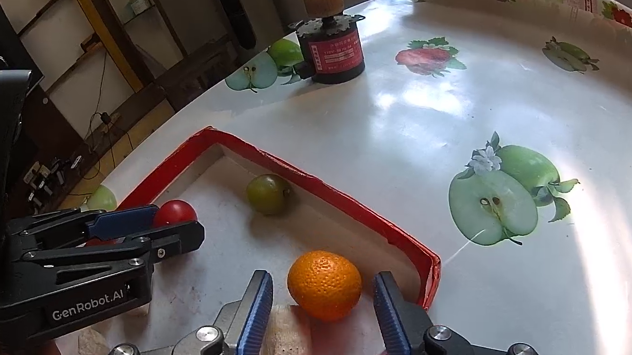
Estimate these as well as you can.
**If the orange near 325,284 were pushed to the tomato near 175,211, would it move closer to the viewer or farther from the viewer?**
farther

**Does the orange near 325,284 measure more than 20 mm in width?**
yes

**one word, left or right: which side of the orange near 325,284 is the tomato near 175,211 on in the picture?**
left

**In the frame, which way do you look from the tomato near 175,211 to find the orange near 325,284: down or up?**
down

